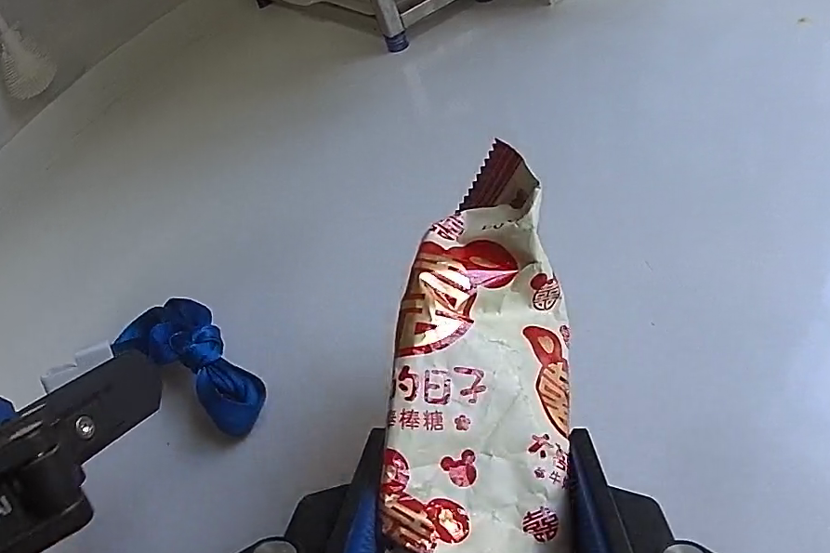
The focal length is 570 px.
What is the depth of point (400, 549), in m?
0.09
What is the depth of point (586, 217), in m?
0.20
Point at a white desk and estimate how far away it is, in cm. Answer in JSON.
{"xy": [753, 241], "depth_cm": 18.0}
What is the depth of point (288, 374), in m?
0.19
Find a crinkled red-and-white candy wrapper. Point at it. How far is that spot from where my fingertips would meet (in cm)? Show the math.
Where the fingertips would meet: pixel (481, 475), depth ≈ 12.9 cm
Crinkled red-and-white candy wrapper: pixel (479, 400), depth ≈ 10.6 cm
Ahead = object depth - fingertip depth = 10.6 - 12.9 = -2.3 cm
Right of the fingertips ≈ -0.1 cm
Down from the fingertips ≈ -2.1 cm
Straight-line distance = √(ahead² + right² + down²) = √((-2.3)² + (-0.1)² + (-2.1)²) = 3.1 cm
